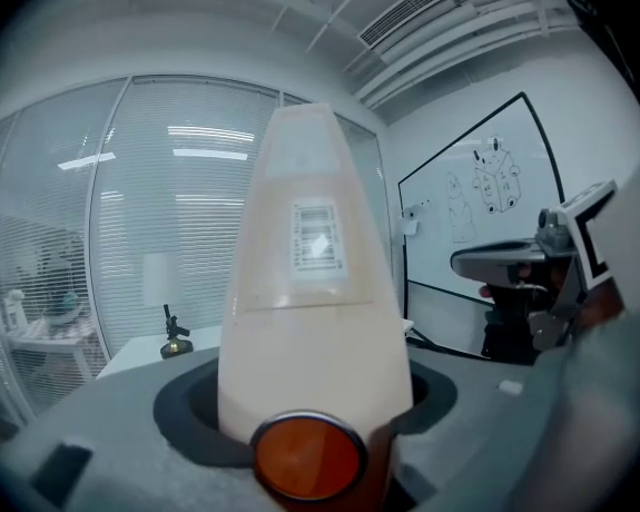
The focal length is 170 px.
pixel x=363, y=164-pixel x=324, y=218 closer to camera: pixel x=324, y=218
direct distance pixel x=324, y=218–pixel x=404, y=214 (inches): 57.1
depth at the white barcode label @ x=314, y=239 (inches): 3.7
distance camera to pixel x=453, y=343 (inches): 42.8
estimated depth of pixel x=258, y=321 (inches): 2.9
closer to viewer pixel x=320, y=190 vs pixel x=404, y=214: pixel x=320, y=190
